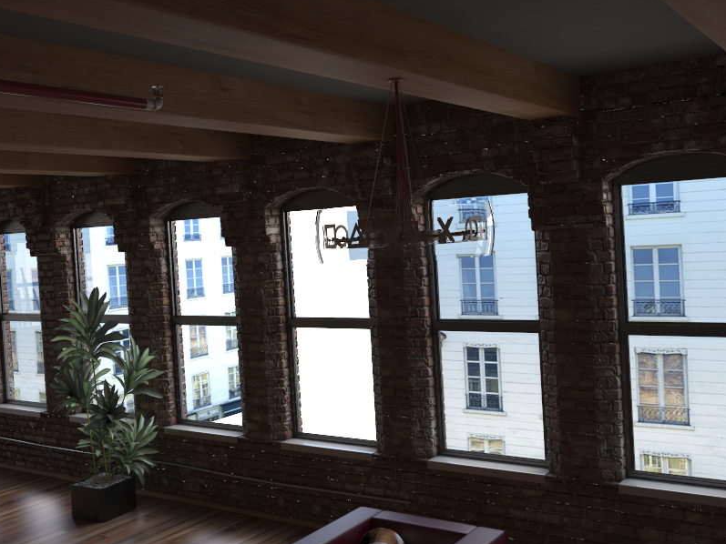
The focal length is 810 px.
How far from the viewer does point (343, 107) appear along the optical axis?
5559 millimetres

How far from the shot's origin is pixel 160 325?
7881mm

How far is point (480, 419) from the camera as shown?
6070 millimetres

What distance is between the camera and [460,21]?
12.0ft

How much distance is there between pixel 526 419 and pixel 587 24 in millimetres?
3042

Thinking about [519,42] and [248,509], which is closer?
[519,42]

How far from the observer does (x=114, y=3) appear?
227 cm

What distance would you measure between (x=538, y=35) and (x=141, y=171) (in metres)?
4.78

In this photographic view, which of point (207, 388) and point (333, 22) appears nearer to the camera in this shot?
point (333, 22)

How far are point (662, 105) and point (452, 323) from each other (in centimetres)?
221

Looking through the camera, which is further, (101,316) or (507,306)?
(101,316)

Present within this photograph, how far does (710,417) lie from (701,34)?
7.95 feet

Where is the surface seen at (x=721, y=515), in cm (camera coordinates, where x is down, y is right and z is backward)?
(151, 222, -495)

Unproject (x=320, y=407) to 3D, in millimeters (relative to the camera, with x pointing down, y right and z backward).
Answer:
(1154, -363, -6954)

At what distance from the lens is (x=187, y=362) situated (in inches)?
310

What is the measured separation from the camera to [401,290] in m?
6.19

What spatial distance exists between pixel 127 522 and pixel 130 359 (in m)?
1.43

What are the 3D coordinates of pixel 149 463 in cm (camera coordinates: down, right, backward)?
(177, -197, -762)

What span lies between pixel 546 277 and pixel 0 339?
6898 mm

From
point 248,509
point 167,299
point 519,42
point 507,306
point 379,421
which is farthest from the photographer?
point 167,299

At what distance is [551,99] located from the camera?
4.82 m

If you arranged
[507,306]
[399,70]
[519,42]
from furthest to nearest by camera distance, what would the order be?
[507,306] > [519,42] > [399,70]

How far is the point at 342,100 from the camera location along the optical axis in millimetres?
5553
